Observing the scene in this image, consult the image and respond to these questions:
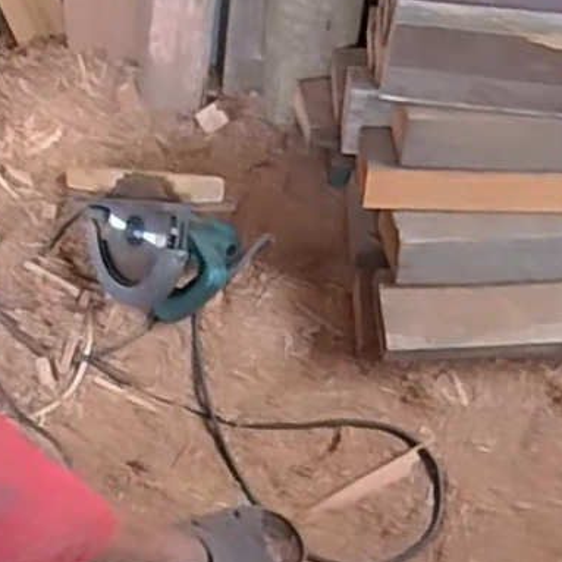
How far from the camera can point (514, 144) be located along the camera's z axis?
3.968 ft

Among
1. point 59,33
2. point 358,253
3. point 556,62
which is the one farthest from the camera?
point 59,33

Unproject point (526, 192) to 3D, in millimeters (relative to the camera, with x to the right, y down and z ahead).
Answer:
(327, -117, 1218)

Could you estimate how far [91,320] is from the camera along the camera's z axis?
133.5 cm

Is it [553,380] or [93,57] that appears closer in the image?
[553,380]

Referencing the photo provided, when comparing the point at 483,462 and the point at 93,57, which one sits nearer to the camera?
the point at 483,462

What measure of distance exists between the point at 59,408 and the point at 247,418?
28.5 centimetres

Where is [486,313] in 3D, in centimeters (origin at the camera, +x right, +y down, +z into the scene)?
(28.4, 4.6, 125.4)

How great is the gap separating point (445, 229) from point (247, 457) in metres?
0.443

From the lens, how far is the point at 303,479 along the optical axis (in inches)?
51.48

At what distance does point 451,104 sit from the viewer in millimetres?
1157

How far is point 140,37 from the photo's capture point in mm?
1474

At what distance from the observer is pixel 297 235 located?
1.421m

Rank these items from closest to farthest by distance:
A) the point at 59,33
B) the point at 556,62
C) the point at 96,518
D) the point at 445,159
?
the point at 96,518, the point at 556,62, the point at 445,159, the point at 59,33

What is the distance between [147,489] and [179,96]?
630 millimetres

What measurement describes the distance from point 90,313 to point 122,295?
0.085m

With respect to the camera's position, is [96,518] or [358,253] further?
[358,253]

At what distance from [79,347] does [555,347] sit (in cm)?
69.1

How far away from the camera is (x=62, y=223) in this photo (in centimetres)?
141.3

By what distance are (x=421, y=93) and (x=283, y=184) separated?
0.365m

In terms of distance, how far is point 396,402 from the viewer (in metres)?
1.334

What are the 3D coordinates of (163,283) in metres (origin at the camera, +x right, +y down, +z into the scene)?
(-0.168, 0.005, 1.230)

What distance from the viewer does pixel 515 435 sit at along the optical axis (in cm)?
132.8
